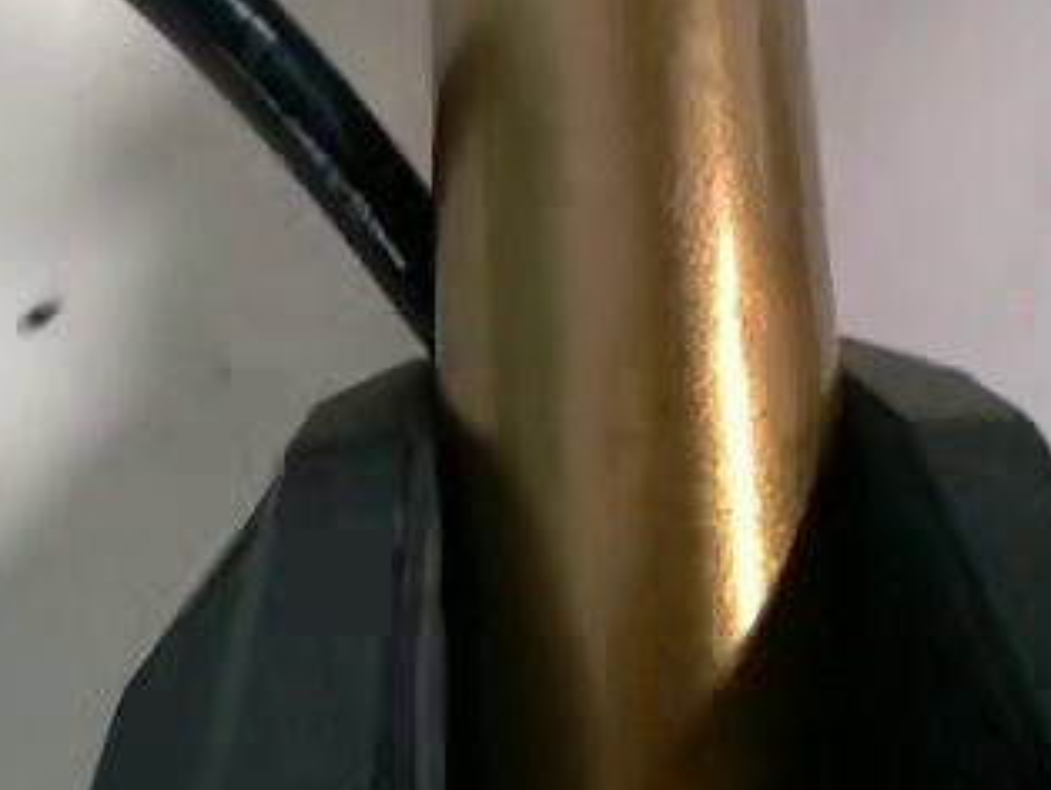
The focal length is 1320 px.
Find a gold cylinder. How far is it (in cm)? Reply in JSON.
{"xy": [637, 302], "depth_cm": 7.6}
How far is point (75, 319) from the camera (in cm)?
11.0
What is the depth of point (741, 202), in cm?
7.9
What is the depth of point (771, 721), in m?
0.070
